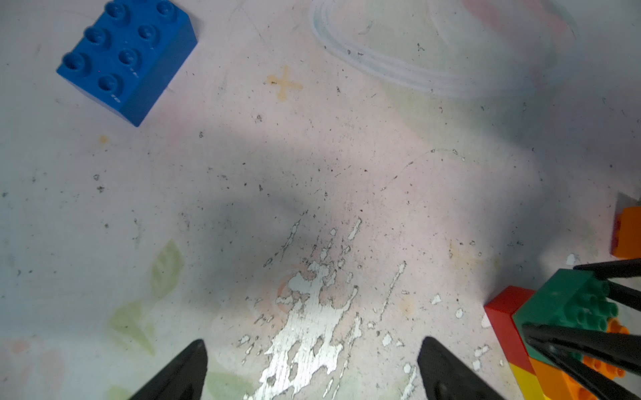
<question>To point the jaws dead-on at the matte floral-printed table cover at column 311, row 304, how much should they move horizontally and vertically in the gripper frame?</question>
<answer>0.1 cm to the left, 3.0 cm down</answer>
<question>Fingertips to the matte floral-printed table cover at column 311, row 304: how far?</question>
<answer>5.5 cm</answer>
